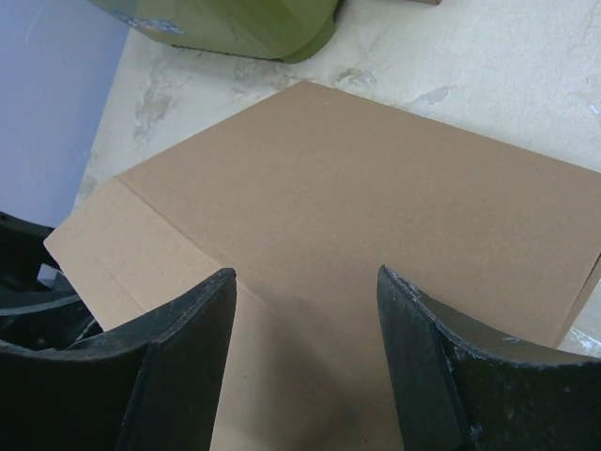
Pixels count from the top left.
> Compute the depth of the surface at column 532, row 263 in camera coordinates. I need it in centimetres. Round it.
17 centimetres, roughly.
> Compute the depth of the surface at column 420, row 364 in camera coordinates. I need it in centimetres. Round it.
9 centimetres, roughly.
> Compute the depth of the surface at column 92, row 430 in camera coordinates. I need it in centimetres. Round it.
6 centimetres, roughly.
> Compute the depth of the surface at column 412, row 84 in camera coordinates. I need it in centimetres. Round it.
34 centimetres, roughly.
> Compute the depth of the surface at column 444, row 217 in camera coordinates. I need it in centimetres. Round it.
19 centimetres, roughly.
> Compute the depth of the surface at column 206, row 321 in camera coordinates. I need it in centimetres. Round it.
11 centimetres, roughly.
